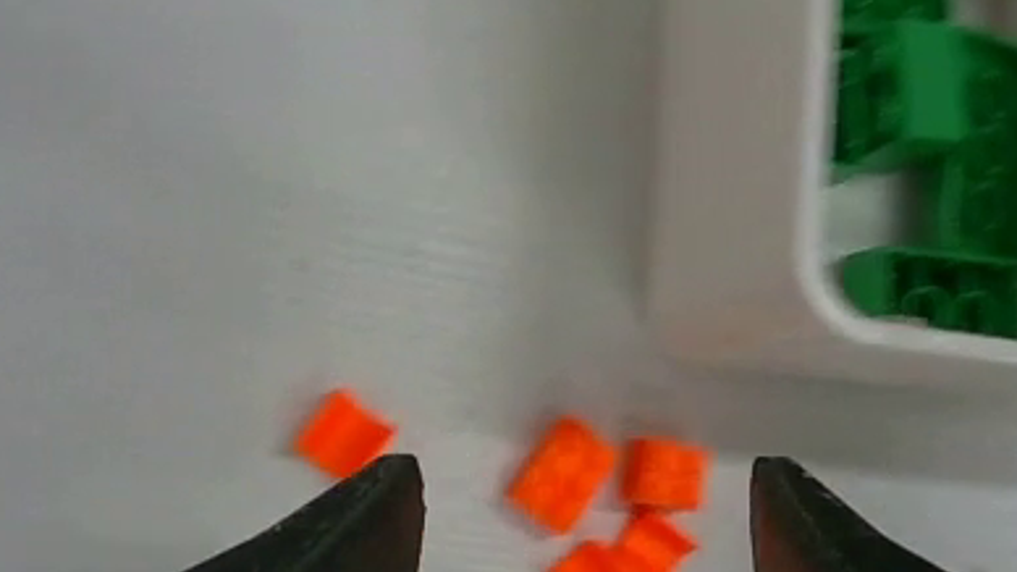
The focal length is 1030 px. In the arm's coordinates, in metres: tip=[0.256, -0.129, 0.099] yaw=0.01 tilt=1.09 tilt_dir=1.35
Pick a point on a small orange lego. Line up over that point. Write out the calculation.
Small orange lego: pixel (339, 442)
Spot straight below the gripper: (448, 496)
Error right in the image: about -0.026 m
Error up in the image: about 0.011 m
Image right, in the arm's axes = (cos(yaw), sin(yaw)) = (cos(0.01), sin(0.01)) = (1.000, 0.010)
Image up, in the arm's axes = (-sin(yaw), cos(yaw)) = (-0.010, 1.000)
Move = error right * image right + error up * image up = -0.026 * (1.000, 0.010) + 0.011 * (-0.010, 1.000) = (-0.026, 0.011) m
Target = tip + move = (0.256, -0.129) + (-0.026, 0.011) = (0.230, -0.118) m
Length of the move = sqrt((-0.026)^2 + 0.011^2) = 0.028 m
Already lined up (within 0.02 m)? 0.028 >= 0.02, so no
